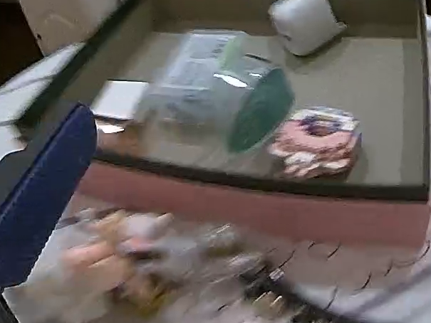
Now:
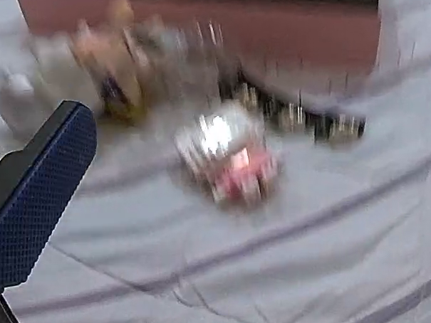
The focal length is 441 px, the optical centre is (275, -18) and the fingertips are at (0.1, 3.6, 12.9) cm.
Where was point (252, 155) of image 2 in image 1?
out of view
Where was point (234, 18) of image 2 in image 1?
[258, 205]
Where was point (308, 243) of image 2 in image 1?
out of view
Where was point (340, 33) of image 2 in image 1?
[382, 219]
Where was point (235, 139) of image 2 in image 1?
out of view
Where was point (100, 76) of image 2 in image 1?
[104, 286]
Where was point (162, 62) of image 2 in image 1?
[171, 273]
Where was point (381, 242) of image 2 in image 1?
out of view
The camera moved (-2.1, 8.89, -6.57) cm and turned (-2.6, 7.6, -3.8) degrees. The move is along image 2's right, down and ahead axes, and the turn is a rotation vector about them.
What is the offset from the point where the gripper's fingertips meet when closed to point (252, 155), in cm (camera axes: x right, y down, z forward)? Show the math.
In image 1: out of view, so can't triangulate
Depth by eye ≈ 20.5 cm
Right of the camera ≈ -1.1 cm
Down from the camera ≈ 8.5 cm
From the fingertips = (right, down, depth) - fingertips = (-1.1, 8.5, 20.5) - (0.1, 3.6, 12.9) = (-1.2, 4.9, 7.6) cm
Would closing now pinch that exact spot? no
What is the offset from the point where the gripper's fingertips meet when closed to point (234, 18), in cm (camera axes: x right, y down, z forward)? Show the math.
In image 1: (258, 205)
Lens distortion: too large to triangulate
Depth by eye ≈ 28.5 cm
Right of the camera = (x - centre x) · depth / focal length = (234 - 275) · 28.5 / 441 = -2.6 cm
Down from the camera = (y - centre y) · depth / focal length = (18 - (-18)) · 28.5 / 441 = 2.3 cm
From the fingertips = (right, down, depth) - fingertips = (-2.6, 2.3, 28.5) - (0.1, 3.6, 12.9) = (-2.7, -1.3, 15.6) cm
Would closing now pinch that exact spot? no
